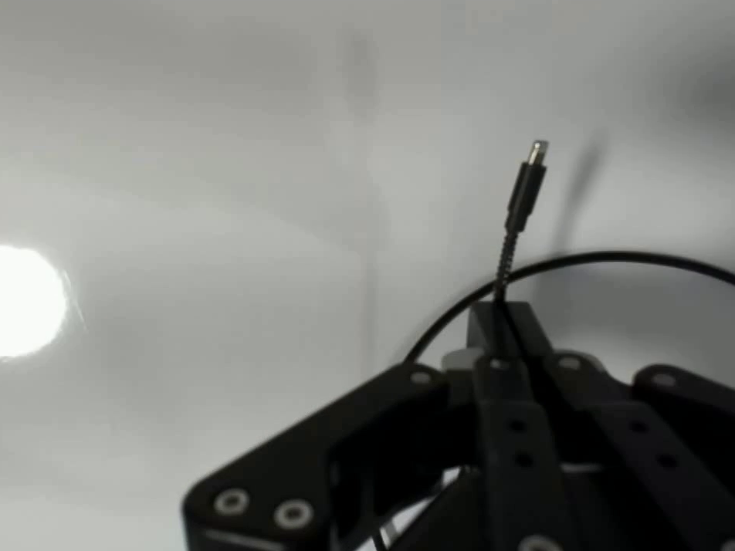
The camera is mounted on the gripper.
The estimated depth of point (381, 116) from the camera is 0.21 m.
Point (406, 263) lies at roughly 0.22 m from the camera.
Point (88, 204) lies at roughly 0.22 m from the camera.
